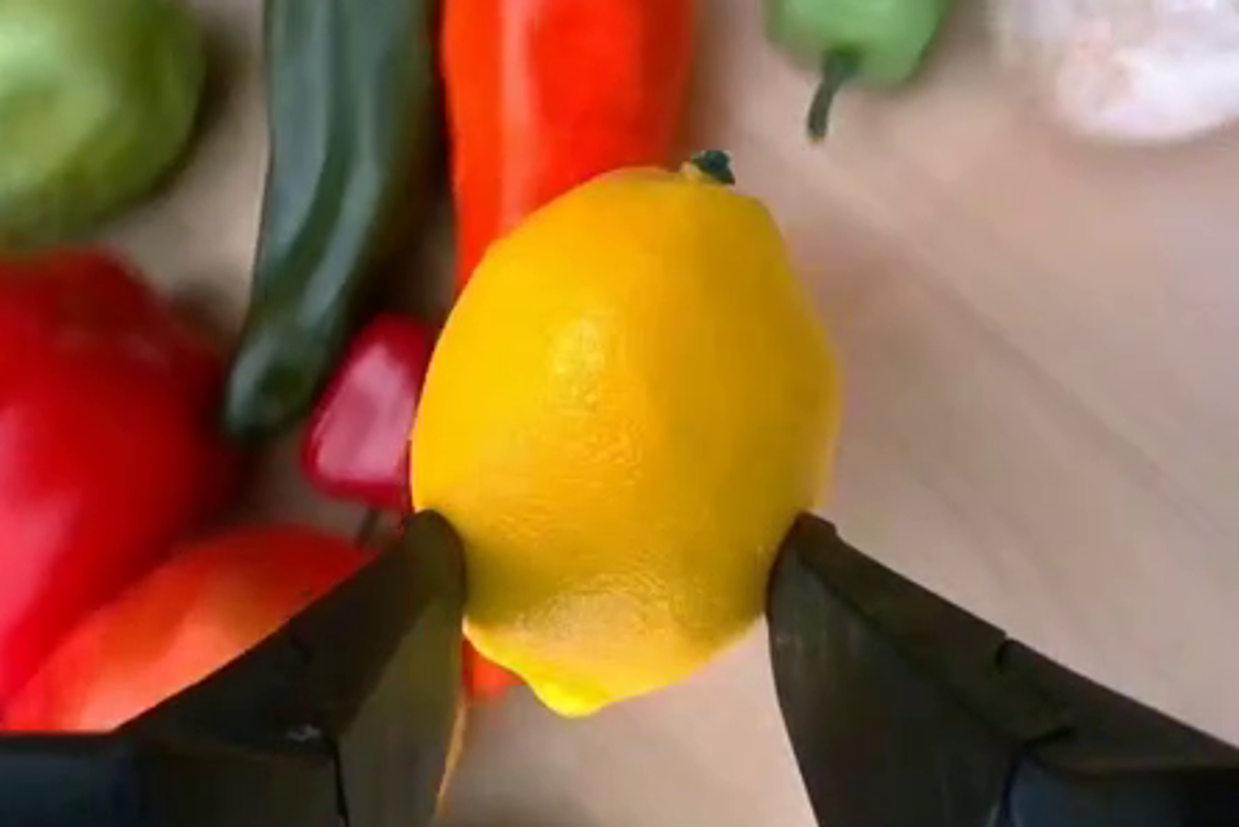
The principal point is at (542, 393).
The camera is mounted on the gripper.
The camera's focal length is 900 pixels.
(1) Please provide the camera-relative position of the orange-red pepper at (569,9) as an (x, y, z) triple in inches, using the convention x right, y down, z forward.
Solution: [0.2, -2.3, 5.4]
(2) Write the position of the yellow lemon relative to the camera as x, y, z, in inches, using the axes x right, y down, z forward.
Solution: [0.3, 0.2, 3.6]
